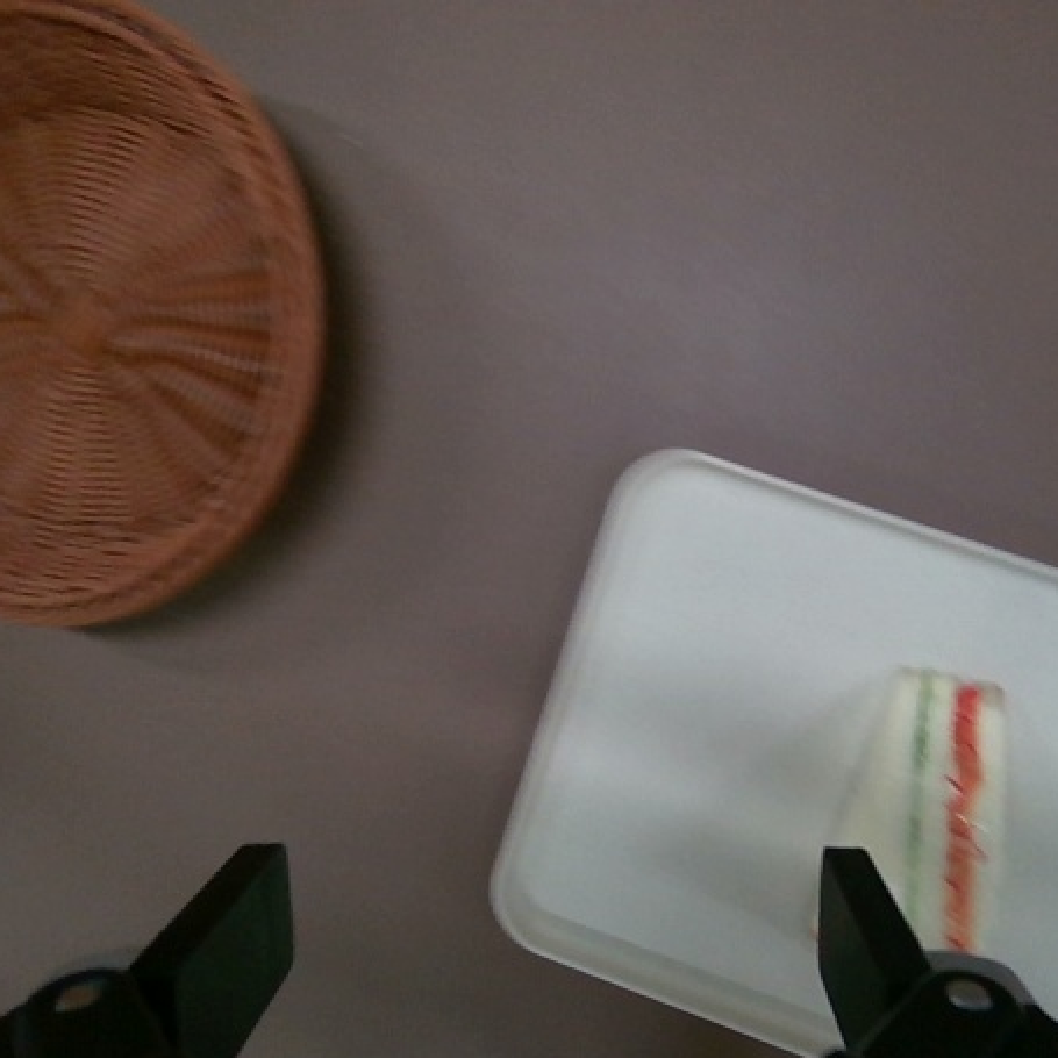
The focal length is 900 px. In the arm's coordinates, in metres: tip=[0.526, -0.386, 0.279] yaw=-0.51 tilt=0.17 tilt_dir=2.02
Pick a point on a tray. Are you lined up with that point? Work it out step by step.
Tray: pixel (740, 631)
Spot straight below the gripper: (684, 638)
Error right in the picture ≈ 0.028 m
Error up in the picture ≈ 0.004 m
Picture right, in the arm's axes = (cos(yaw), sin(yaw)) = (cos(-0.51), sin(-0.51)) = (0.873, -0.488)
Picture up, in the arm's axes = (-sin(yaw), cos(yaw)) = (0.488, 0.873)
Move = error right × picture right + error up × picture up = 0.028 × (0.873, -0.488) + 0.004 × (0.488, 0.873) = (0.026, -0.010) m
Goal = tip + move = (0.526, -0.386) + (0.026, -0.010) = (0.552, -0.396) m
Length of the move = √(0.026² + (-0.010)²) = 0.028 m
Lined up (within 0.02 m)? 0.028 ≥ 0.02, so no
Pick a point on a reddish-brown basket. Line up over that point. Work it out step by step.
Reddish-brown basket: pixel (77, 305)
Spot straight below the gripper: (684, 638)
Error right in the picture ≈ -0.309 m
Error up in the picture ≈ 0.171 m
Picture right, in the arm's axes = (cos(yaw), sin(yaw)) = (cos(-0.51), sin(-0.51)) = (0.873, -0.488)
Picture up, in the arm's axes = (-sin(yaw), cos(yaw)) = (0.488, 0.873)
Move = error right × picture right + error up × picture up = -0.309 × (0.873, -0.488) + 0.171 × (0.488, 0.873) = (-0.186, 0.300) m
Goal = tip + move = (0.526, -0.386) + (-0.186, 0.300) = (0.340, -0.086) m
Length of the move = √((-0.186)² + 0.300²) = 0.353 m
Lined up before the move (within 0.02 m)? 0.353 ≥ 0.02, so no
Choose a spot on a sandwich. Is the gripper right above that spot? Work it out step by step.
Sandwich: pixel (942, 794)
Spot straight below the gripper: (684, 638)
Error right in the picture ≈ 0.123 m
Error up in the picture ≈ -0.072 m
Picture right, in the arm's axes = (cos(yaw), sin(yaw)) = (cos(-0.51), sin(-0.51)) = (0.873, -0.488)
Picture up, in the arm's axes = (-sin(yaw), cos(yaw)) = (0.488, 0.873)
Move = error right × picture right + error up × picture up = 0.123 × (0.873, -0.488) + (-0.072) × (0.488, 0.873) = (0.072, -0.123) m
Goal = tip + move = (0.526, -0.386) + (0.072, -0.123) = (0.598, -0.509) m
Length of the move = √(0.072² + (-0.123)²) = 0.143 m
Lined up (within 0.02 m)? 0.143 ≥ 0.02, so no
